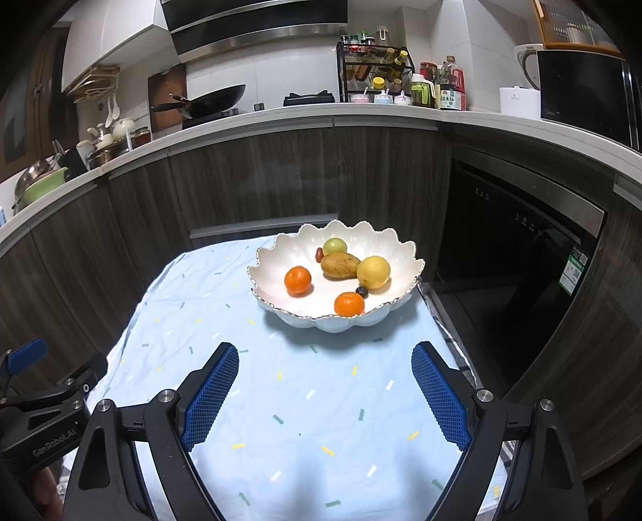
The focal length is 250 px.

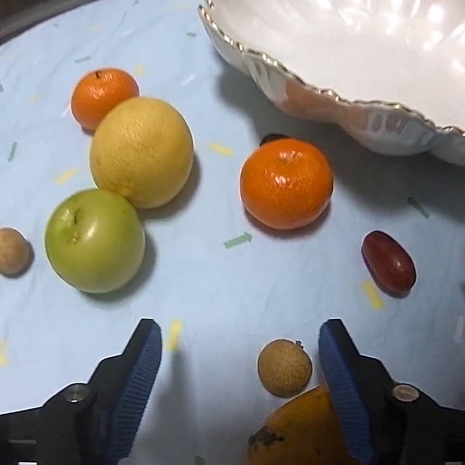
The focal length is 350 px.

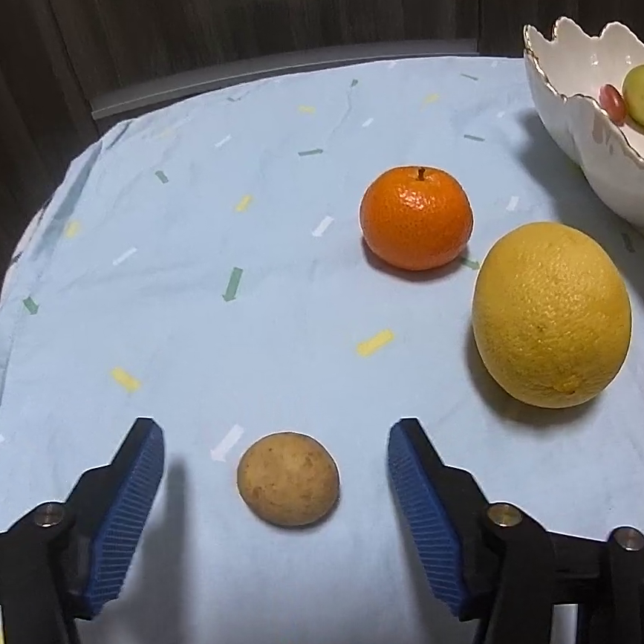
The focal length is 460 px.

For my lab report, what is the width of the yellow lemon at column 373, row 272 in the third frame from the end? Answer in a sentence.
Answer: The estimated width of the yellow lemon at column 373, row 272 in the third frame from the end is 2.2 inches.
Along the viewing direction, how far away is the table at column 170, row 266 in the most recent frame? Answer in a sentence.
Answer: The estimated depth of the table at column 170, row 266 in the most recent frame from the camera is 8.1 inches.
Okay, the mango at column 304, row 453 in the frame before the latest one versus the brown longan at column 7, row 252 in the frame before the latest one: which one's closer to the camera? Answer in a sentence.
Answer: Depth-wise, of the mango at column 304, row 453 in the frame before the latest one and the brown longan at column 7, row 252 in the frame before the latest one, the nearer is the mango.
